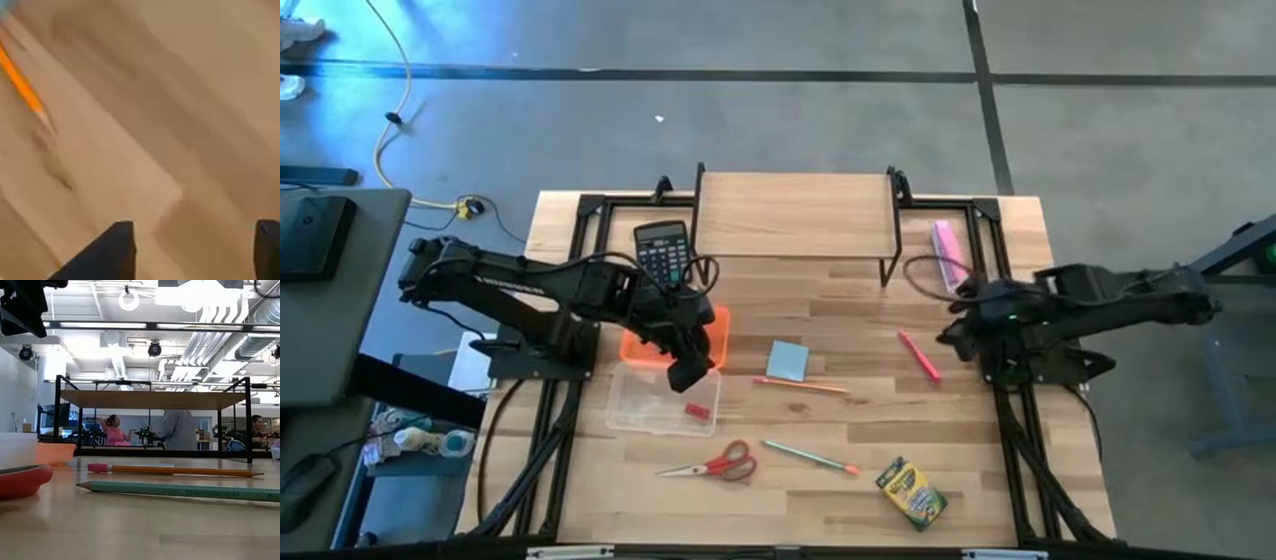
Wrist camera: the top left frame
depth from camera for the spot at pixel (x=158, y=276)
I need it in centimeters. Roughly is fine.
28 centimeters from the camera.
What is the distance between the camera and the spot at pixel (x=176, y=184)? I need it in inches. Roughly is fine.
Roughly 11 inches from the viewpoint.
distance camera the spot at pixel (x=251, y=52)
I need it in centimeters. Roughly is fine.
Somewhere near 26 centimeters.
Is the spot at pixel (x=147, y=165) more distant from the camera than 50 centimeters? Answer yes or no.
No
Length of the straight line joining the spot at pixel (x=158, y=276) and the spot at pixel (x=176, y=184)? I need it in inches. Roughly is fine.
Around 2 inches.
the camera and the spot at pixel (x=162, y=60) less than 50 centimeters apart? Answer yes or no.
Yes
